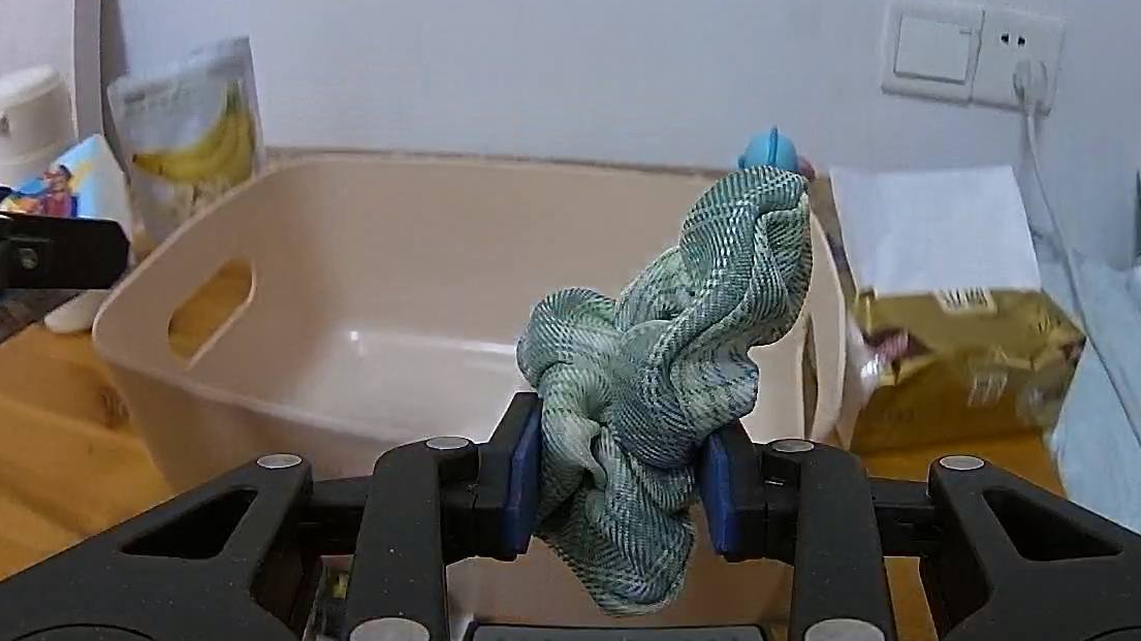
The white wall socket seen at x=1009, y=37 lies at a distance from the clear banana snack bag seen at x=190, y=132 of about 67 cm.
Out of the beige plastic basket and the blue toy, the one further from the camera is the blue toy.
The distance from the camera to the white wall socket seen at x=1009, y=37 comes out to 60 cm.
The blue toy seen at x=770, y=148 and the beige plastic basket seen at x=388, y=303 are 31 cm apart.
